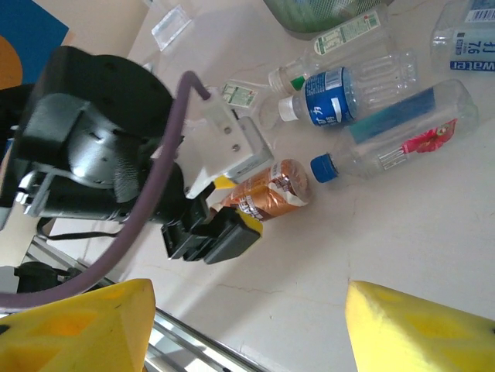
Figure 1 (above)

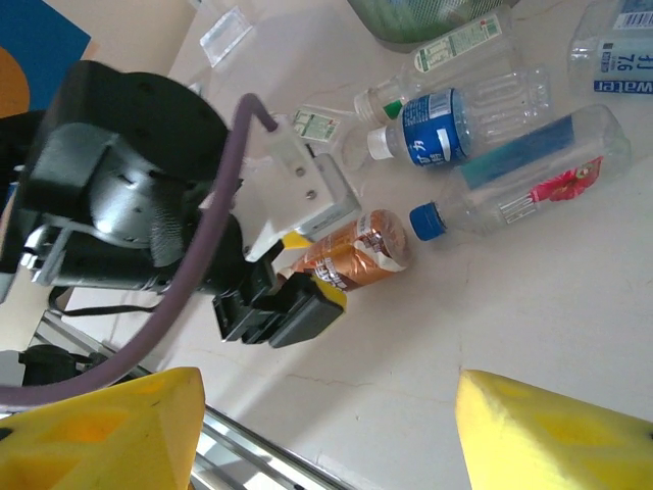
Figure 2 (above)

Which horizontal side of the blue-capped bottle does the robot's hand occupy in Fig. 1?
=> Left.
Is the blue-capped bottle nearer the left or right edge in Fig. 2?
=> Right.
